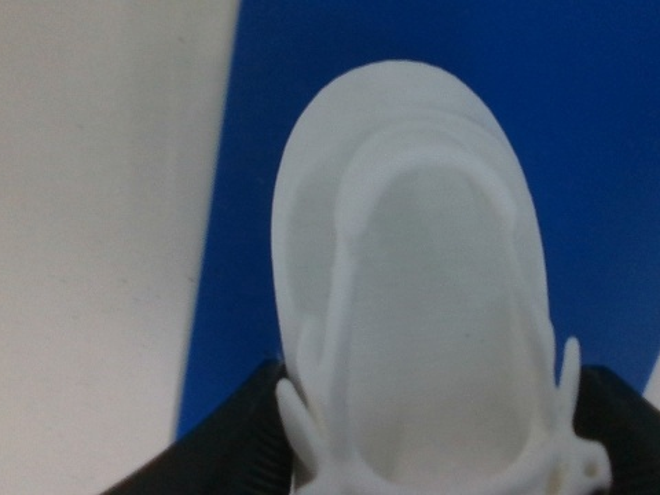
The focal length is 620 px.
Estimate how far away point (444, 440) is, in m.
0.13
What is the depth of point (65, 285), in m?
0.14
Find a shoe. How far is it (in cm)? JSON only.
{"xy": [428, 410], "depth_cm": 13.1}
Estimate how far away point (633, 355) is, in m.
0.14
